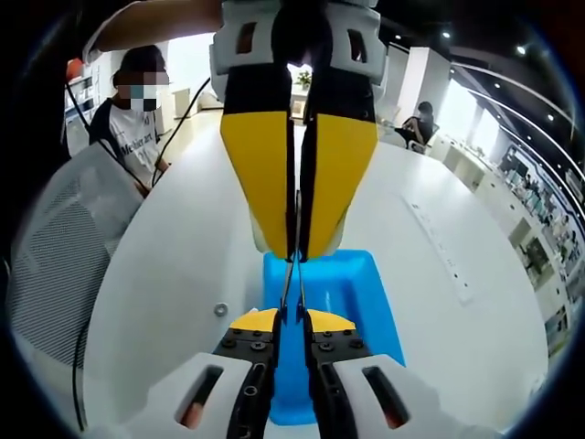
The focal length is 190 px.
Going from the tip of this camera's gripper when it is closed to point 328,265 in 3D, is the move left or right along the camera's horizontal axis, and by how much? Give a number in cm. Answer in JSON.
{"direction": "right", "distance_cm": 3.5}

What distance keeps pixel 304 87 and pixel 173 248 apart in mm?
3125

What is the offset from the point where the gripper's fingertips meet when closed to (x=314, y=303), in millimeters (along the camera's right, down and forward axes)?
(20, 30, 85)

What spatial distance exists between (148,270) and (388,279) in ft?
1.104

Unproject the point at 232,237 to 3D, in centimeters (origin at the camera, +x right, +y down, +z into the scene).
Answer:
(-8.9, 1.9, 26.9)

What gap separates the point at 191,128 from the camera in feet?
8.875

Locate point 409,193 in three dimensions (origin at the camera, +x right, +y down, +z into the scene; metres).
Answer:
(0.305, -0.081, 0.447)

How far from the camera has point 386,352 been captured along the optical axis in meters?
0.143

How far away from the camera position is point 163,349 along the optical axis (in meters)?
0.138

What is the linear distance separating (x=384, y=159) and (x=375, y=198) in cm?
29.5

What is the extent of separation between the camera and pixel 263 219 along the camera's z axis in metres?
0.060

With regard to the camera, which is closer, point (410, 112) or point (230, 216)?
point (230, 216)

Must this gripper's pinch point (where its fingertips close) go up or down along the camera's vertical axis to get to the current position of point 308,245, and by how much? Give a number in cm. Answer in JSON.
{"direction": "up", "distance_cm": 5.5}

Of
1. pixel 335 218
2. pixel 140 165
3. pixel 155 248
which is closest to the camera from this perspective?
pixel 335 218

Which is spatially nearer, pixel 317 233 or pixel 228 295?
pixel 317 233

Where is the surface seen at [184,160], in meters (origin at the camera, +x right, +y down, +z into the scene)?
(-0.281, -0.162, 0.418)

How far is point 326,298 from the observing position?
0.217 metres

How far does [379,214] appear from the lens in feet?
1.173

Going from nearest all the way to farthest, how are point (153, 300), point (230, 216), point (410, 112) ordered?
point (153, 300) → point (230, 216) → point (410, 112)

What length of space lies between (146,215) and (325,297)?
320mm

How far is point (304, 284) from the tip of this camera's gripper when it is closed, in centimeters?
10.2

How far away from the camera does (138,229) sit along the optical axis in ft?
0.802

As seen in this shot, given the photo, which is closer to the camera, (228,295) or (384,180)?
(228,295)

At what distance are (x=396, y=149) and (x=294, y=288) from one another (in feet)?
2.652

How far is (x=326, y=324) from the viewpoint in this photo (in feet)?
0.287

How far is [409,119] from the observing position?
1830mm
